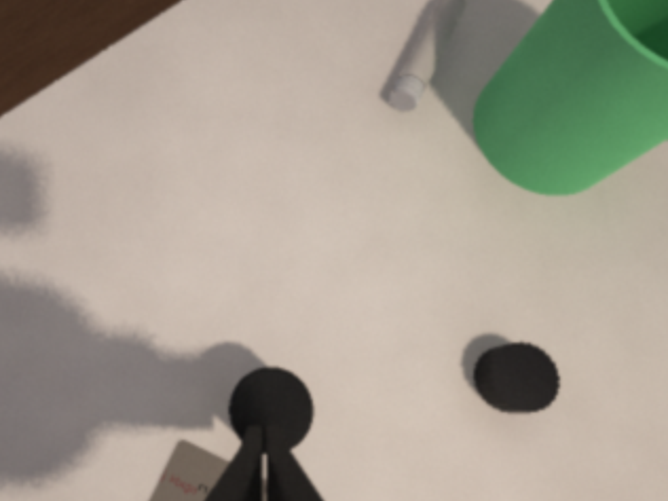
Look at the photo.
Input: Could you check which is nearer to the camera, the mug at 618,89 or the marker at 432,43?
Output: mug
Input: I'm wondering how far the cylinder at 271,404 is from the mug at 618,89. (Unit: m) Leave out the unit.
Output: 0.175
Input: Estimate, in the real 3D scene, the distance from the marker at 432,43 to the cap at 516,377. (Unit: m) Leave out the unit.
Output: 0.173
